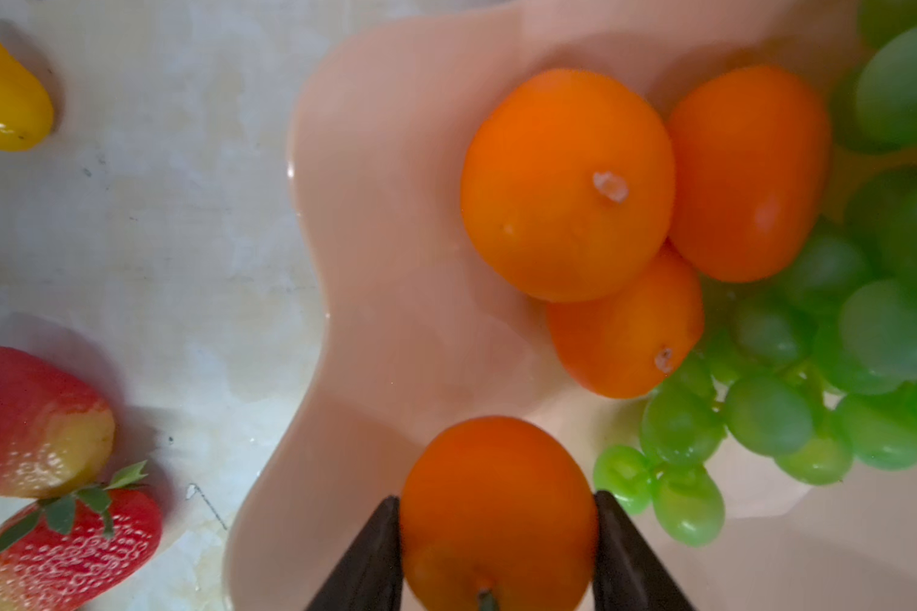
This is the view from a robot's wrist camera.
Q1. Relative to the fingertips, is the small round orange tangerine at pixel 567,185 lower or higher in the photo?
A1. higher

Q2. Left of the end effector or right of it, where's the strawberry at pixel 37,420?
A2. left

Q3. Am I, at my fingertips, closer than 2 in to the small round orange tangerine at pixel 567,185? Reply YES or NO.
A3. NO

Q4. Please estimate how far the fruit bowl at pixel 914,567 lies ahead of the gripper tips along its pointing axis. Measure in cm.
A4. 1.6

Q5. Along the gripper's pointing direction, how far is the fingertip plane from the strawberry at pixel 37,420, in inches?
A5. 1.7

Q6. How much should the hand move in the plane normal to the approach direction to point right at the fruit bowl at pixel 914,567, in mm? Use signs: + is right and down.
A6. (129, 42)

